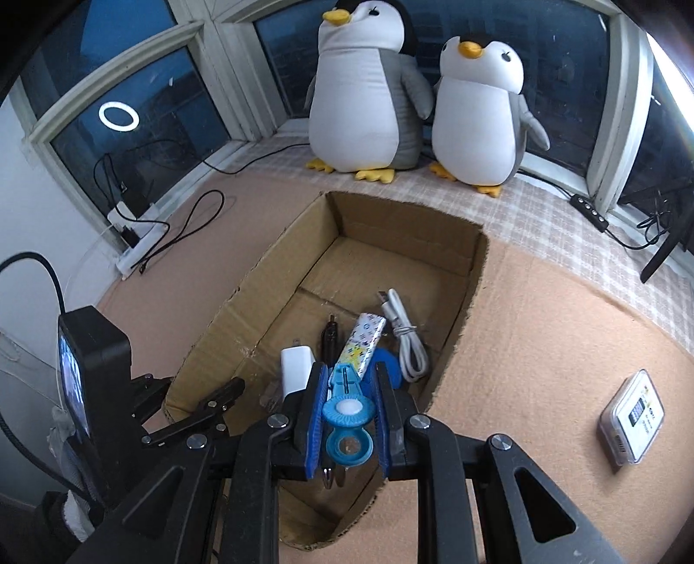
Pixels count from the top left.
the spot at pixel (343, 301) camera distance	25.0 centimeters.
the spot at pixel (399, 519) or the spot at pixel (463, 381) farther away	The spot at pixel (463, 381).
the spot at pixel (204, 293) to the spot at pixel (268, 276) dist	13.4 centimeters.
measured depth of the spot at pixel (560, 410)	15.8 centimeters.
the spot at pixel (247, 388) depth	22.4 centimeters.
distance camera to the spot at pixel (268, 276)	23.5 centimeters.
the spot at pixel (204, 293) distance from lens	30.7 centimeters.
